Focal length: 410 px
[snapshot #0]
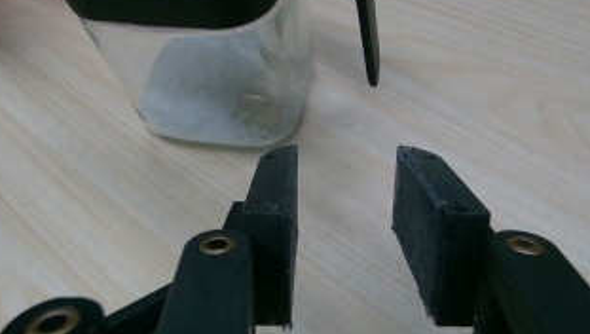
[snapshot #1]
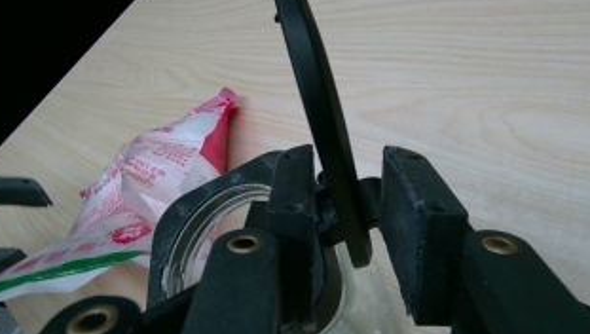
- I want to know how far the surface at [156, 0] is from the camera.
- 22.7 inches.
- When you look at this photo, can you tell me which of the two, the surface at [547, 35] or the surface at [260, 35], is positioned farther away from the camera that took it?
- The surface at [260, 35].
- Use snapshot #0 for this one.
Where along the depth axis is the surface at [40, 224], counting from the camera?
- 6.7 inches.
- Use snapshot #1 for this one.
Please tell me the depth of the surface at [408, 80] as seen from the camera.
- 10.6 inches.
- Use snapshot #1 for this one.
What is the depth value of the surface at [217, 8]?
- 18.5 inches.
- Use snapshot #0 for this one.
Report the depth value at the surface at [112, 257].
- 6.3 inches.
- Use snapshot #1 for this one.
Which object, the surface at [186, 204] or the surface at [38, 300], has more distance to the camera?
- The surface at [38, 300].
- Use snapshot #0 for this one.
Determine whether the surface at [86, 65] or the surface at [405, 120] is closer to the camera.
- The surface at [405, 120].
